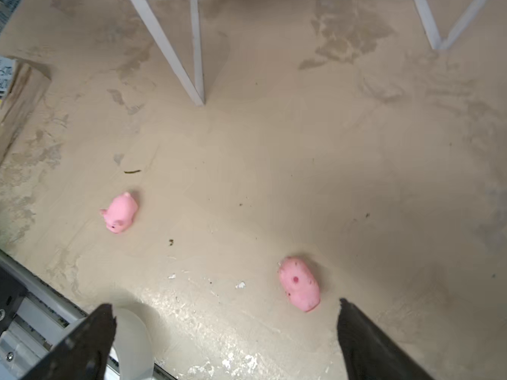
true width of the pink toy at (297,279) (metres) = 0.028
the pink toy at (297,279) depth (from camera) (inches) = 9.5
